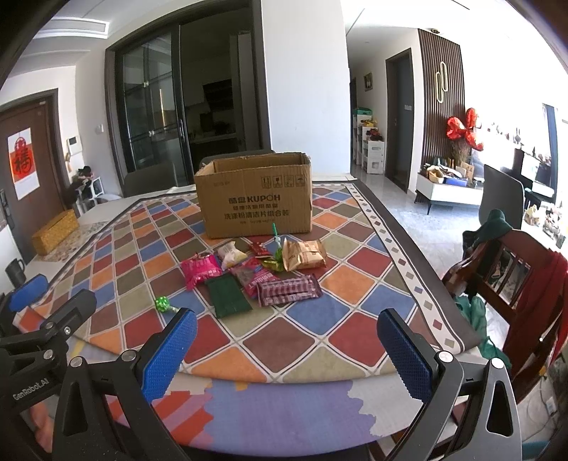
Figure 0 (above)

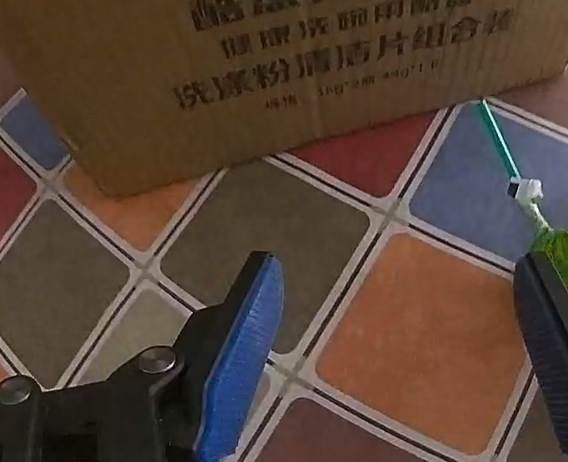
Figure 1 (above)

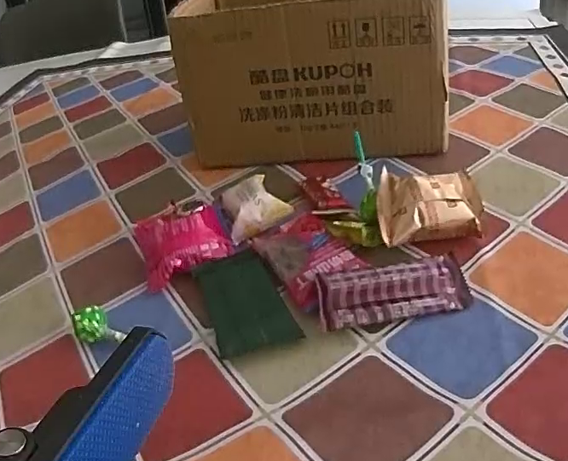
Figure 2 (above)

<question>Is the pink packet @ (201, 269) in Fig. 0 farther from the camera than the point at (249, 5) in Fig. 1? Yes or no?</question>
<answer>Yes.</answer>
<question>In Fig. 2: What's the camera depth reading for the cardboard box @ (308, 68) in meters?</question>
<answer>0.412 m.</answer>
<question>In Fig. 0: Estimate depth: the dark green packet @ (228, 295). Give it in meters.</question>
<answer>0.311 m.</answer>
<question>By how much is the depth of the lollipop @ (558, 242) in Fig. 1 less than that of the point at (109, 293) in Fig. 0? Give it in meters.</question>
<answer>0.165 m.</answer>
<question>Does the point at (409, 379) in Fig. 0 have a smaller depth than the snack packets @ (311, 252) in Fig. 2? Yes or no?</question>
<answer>Yes.</answer>
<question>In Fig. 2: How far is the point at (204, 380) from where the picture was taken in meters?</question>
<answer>0.301 m.</answer>
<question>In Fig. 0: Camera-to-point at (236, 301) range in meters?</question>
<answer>0.303 m.</answer>
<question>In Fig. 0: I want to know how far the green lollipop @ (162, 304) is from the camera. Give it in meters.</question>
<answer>0.286 m.</answer>
